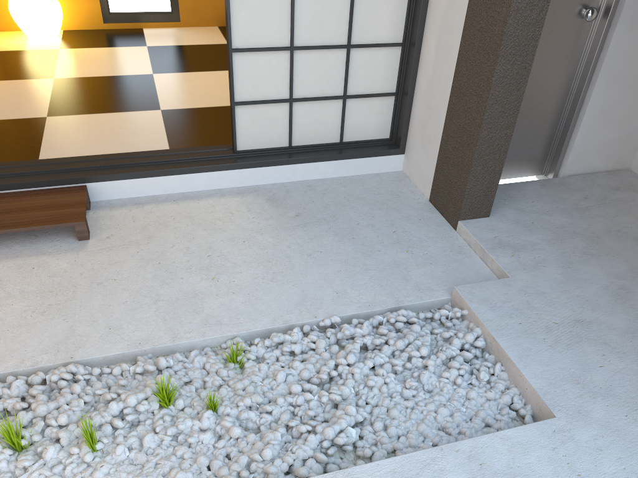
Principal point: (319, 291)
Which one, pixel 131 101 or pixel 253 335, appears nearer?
pixel 253 335

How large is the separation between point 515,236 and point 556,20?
108 cm

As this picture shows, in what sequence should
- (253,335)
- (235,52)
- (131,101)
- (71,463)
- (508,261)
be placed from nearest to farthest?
(71,463)
(253,335)
(508,261)
(235,52)
(131,101)

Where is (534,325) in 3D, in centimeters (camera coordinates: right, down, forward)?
(84, 13, 214)

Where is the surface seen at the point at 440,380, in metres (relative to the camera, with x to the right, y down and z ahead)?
(0.44, 0.33, 2.00)

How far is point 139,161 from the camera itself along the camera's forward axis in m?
2.86

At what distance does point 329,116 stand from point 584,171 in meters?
1.52

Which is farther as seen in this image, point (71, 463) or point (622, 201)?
point (622, 201)

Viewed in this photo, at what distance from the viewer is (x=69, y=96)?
11.7ft

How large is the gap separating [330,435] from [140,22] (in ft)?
14.8

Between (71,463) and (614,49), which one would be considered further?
(614,49)

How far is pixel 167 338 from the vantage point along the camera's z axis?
2.07 meters

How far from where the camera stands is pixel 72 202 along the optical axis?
2.60m

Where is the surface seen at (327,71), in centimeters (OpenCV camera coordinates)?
(4, -115, 287)

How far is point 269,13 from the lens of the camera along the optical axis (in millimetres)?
2610

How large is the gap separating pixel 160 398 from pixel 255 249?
955 millimetres

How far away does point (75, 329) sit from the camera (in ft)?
6.84

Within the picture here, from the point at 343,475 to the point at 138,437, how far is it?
672 mm

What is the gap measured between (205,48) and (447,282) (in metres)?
3.22

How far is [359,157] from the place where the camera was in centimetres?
312

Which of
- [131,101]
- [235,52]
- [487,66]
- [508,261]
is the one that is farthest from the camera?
[131,101]

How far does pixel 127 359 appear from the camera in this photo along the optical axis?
80.0 inches

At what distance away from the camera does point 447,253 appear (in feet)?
8.54
